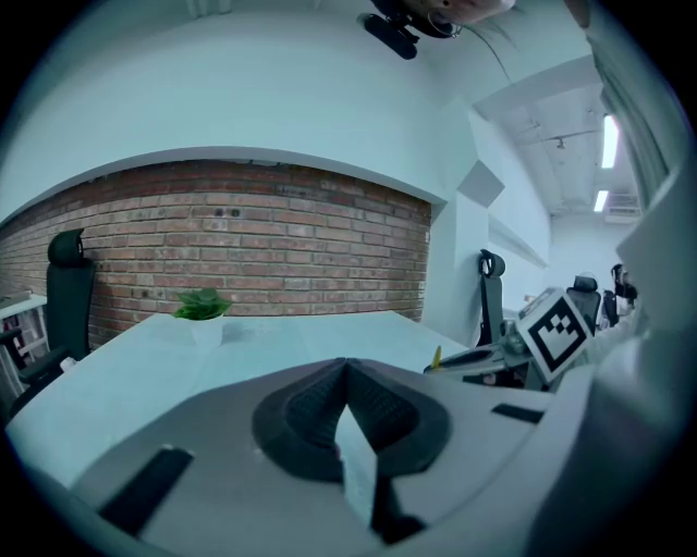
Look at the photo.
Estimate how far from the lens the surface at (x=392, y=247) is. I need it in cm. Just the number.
86.4
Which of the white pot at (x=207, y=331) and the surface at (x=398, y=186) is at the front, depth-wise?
white pot at (x=207, y=331)
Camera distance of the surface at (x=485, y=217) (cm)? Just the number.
86.4
